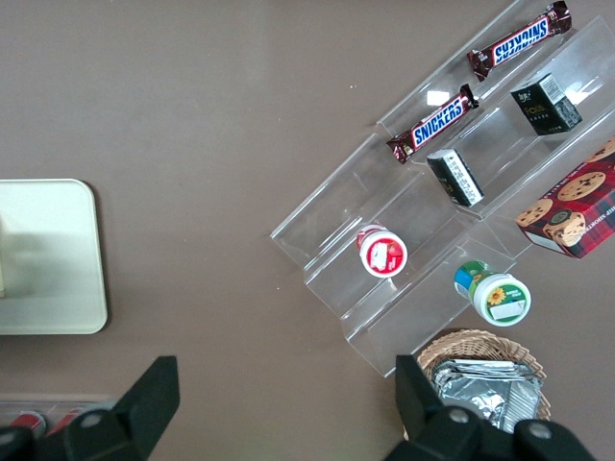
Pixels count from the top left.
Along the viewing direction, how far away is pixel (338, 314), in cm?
62.3 cm

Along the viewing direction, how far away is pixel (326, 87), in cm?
57.6 cm

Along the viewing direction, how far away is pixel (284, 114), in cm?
58.3 cm

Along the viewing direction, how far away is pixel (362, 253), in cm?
41.4 cm

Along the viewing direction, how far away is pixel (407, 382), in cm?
12.1 cm

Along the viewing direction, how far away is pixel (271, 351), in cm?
64.4 cm

